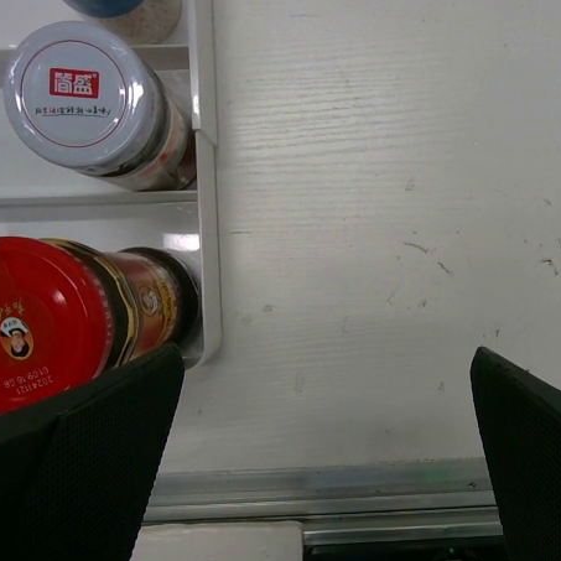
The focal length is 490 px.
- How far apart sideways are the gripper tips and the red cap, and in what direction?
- 10.3 cm left to line up with the red cap.
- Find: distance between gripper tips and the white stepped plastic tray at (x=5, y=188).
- That's about 26.9 cm.
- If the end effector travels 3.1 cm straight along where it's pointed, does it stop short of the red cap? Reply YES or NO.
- NO
